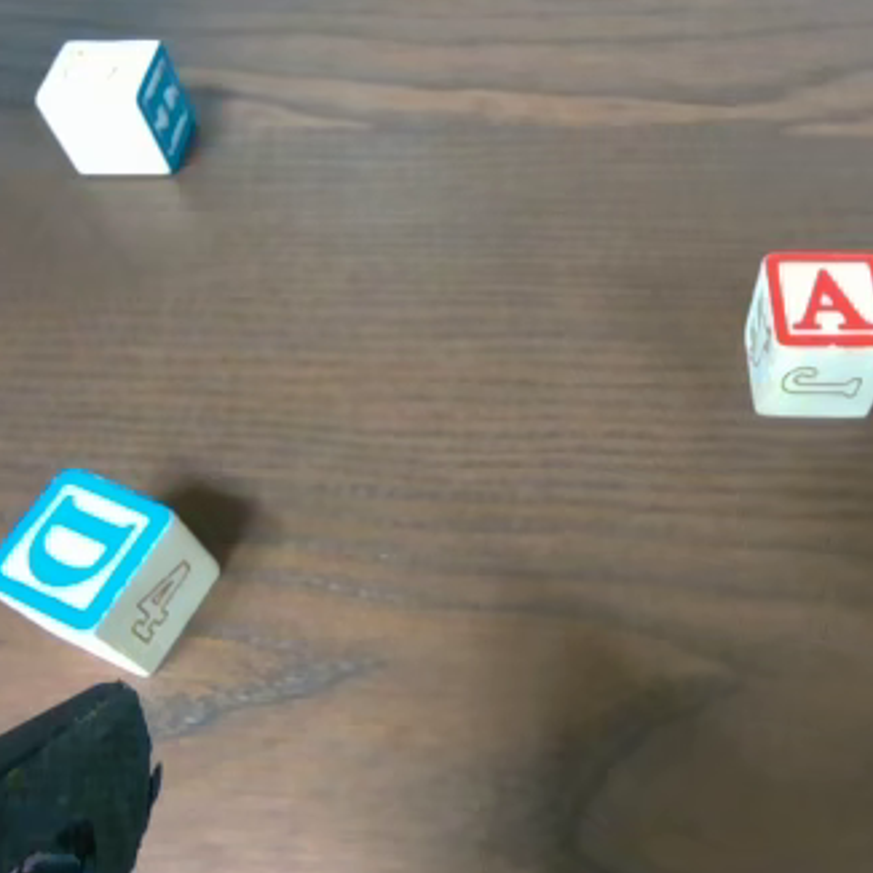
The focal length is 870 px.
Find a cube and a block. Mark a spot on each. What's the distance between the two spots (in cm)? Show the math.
Cube: pixel (111, 97), depth ≈ 25.2 cm
Block: pixel (103, 571), depth ≈ 17.4 cm
Difference across the image ≈ 13.2 cm
Depth difference = 25.2 - 17.4 = 7.8 cm
Total distance = √(difference across the image² + depth difference²) = √(13.2² + 7.8²) = 15.3 cm
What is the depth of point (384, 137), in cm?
28.5
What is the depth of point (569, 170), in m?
0.28
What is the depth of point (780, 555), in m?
0.20
